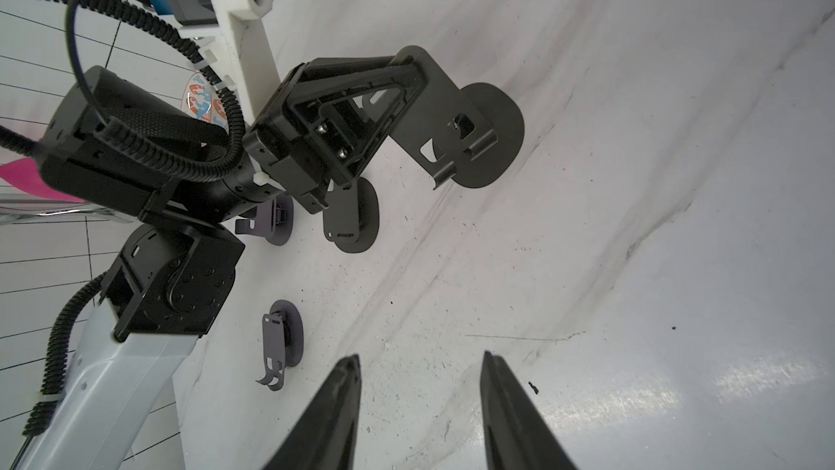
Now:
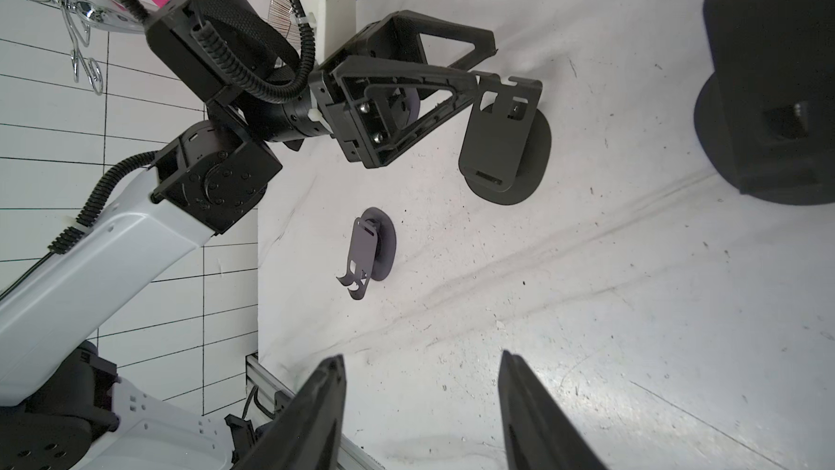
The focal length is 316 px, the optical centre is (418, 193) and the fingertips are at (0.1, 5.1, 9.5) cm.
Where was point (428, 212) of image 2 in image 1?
[318, 282]
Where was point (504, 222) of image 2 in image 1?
[367, 264]
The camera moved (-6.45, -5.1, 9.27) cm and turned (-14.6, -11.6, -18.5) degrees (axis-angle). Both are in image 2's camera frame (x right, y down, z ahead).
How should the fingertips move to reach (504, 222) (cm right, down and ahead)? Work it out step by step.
Same point in image 1: (367, 264)
Lens distortion: small
Corrected for the turn = (367, 264) rotated by (14.6, 11.6, 18.5) degrees = (425, 174)
Disparity in x = 425 - 504 = -79 px
Pixels from centre = 425 - 418 = 7 px
Depth = (focal length · move right - pixels from centre · move ahead) / disparity = (316 · (-6.45) - 7 · 9.27) / (-79) = (-2038.2 - 64.89) / (-79) = -2103.09 / (-79) = 26.6 cm
Right of the camera = (x - centre x) · depth / focal length = (504 - 418) · 26.6 / 316 = 7.2 cm
Down from the camera = (y - centre y) · depth / focal length = (222 - 193) · 26.6 / 316 = 2.4 cm
Offset = (right, down, depth) - fingertips = (7.2, 2.4, 26.6) - (0.1, 5.1, 9.5) = (7.1, -2.7, 17.1) cm
Between the fingers? no
